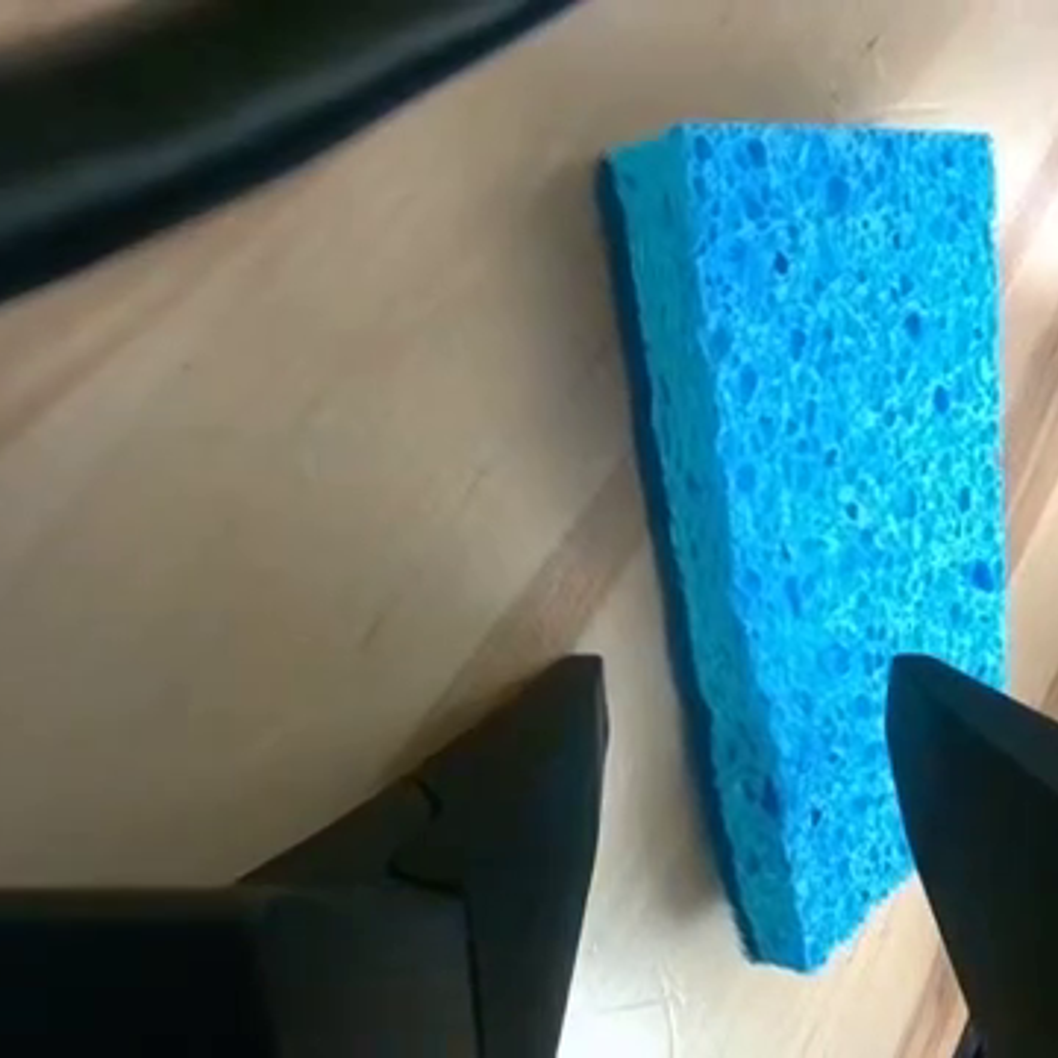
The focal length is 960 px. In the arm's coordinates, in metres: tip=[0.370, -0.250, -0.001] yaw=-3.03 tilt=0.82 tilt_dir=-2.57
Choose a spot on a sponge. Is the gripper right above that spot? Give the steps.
Sponge: at (821, 483)
Where the gripper would land: (733, 701)
Gap right in the picture ≈ 0.010 m
Gap up in the picture ≈ 0.025 m
Picture right, in the arm's axes = (cos(yaw), sin(yaw)) = (cos(-3.03), sin(-3.03)) = (-0.994, -0.111)
Picture up, in the arm's axes = (-sin(yaw), cos(yaw)) = (0.111, -0.994)
Move = gap right × picture right + gap up × picture up = 0.010 × (-0.994, -0.111) + 0.025 × (0.111, -0.994) = (-0.007, -0.026) m
New position = tip + move = (0.370, -0.250) + (-0.007, -0.026) = (0.363, -0.276) m
Distance to move = √((-0.007)² + (-0.026)²) = 0.027 m
Lined up (within 0.02 m)? 0.027 ≥ 0.02, so no
